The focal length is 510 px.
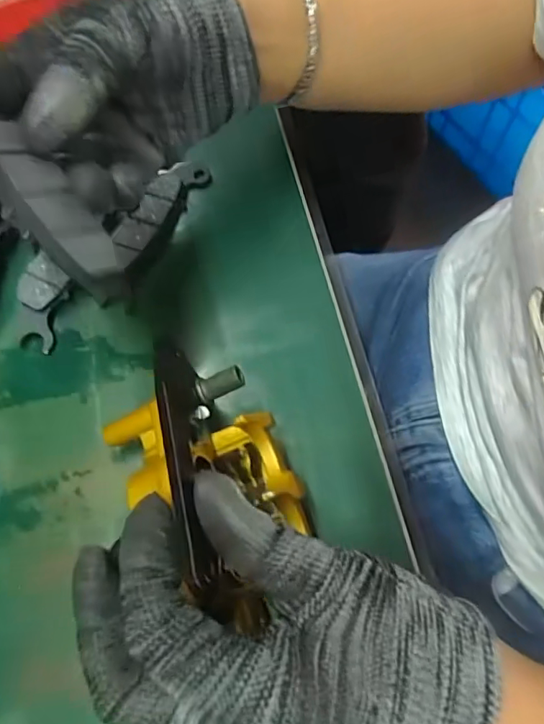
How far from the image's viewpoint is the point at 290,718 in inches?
5.87

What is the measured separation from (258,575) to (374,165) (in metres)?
0.68

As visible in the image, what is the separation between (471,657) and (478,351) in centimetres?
16.3

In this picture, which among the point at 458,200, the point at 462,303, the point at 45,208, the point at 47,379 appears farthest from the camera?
the point at 458,200

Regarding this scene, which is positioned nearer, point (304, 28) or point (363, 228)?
point (304, 28)

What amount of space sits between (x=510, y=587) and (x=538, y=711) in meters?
0.12

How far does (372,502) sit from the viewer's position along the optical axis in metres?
0.25

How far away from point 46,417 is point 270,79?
8.32 inches

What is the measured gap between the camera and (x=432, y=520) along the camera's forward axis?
1.052 ft

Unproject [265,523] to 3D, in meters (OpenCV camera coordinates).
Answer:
(-0.002, 0.057, 0.182)

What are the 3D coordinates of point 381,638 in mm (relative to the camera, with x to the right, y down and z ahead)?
(34, 85, 161)

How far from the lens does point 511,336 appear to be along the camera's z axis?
0.26m

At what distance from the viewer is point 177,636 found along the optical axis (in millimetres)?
155

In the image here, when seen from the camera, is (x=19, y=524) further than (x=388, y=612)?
Yes

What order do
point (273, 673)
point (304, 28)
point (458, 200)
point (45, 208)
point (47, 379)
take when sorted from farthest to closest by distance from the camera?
point (458, 200) > point (47, 379) > point (304, 28) > point (45, 208) > point (273, 673)

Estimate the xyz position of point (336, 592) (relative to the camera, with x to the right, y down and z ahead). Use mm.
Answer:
(21, 75, 168)

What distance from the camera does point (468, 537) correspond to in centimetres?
30.1

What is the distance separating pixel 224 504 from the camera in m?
0.18

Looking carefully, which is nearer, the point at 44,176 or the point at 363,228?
the point at 44,176

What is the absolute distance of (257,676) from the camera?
15.3 centimetres

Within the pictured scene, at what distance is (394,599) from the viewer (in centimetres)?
17.0

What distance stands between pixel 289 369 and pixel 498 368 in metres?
0.11

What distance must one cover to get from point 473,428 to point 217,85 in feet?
0.73
